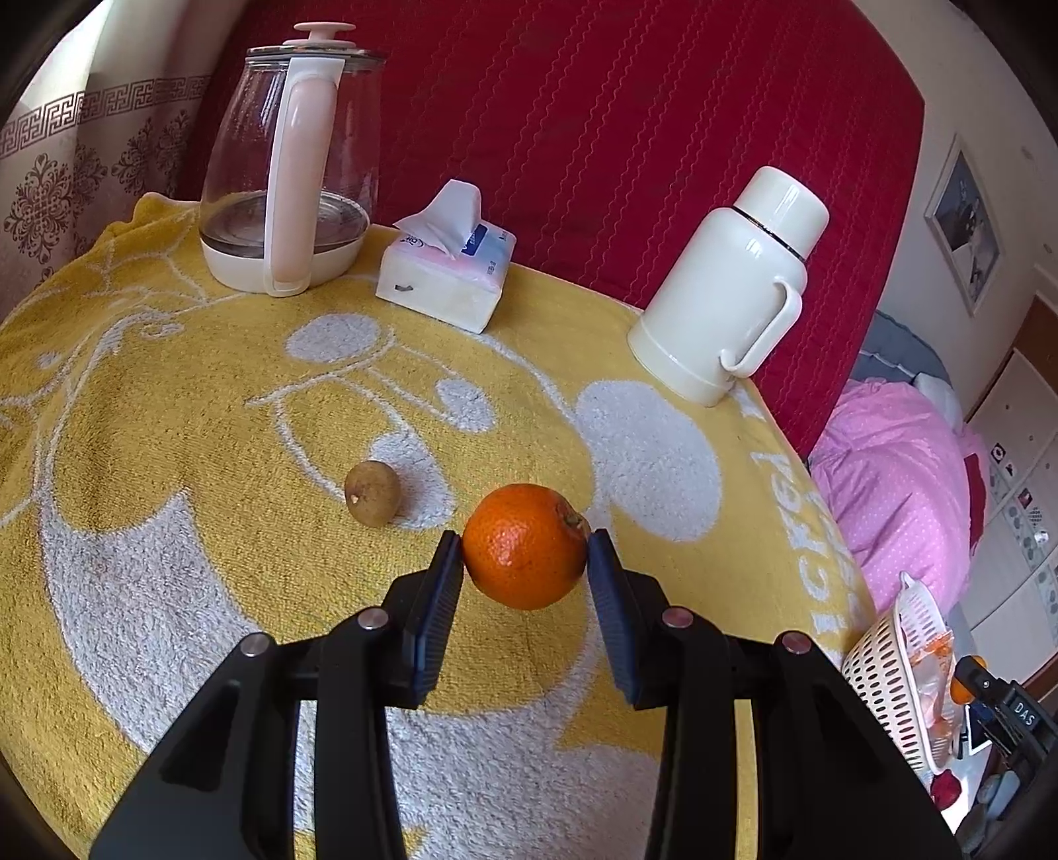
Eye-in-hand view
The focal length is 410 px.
If a depth map placed the tissue pack at the distance where the small brown round fruit located at (372, 493) really is, would the mapped distance for the tissue pack be too low or too high?
A: too low
B: too high
A

Flicking between left and right images of a stereo camera here, which would appear to jump less: the small orange tangerine located at (523, 543) or the white thermos?
A: the small orange tangerine
B: the white thermos
B

Printing this photo line by line beginning at the top, would the white thermos start printing earlier than the small brown round fruit located at (372, 493)?
A: no
B: yes
B

Would the tissue pack lead if the small brown round fruit located at (372, 493) and the tissue pack got reeled in toward the camera together?
A: no
B: yes
A

For the white thermos to have a larger x coordinate than the small brown round fruit located at (372, 493), which way must the x-axis increase across the image: left or right?
A: left
B: right
B

To switch this shot from landscape to portrait, suppose you rotate it a quarter turn to the left, counterclockwise. Would the white thermos then sit above or below the small orange tangerine located at (523, 543)?
A: below
B: above
B

